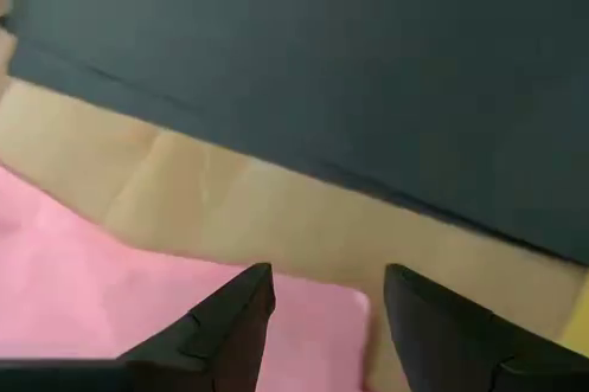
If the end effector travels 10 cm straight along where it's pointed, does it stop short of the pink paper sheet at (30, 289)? Nope.
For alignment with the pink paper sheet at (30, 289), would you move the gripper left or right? Left.
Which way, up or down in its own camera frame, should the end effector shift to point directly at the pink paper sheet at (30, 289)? Down.
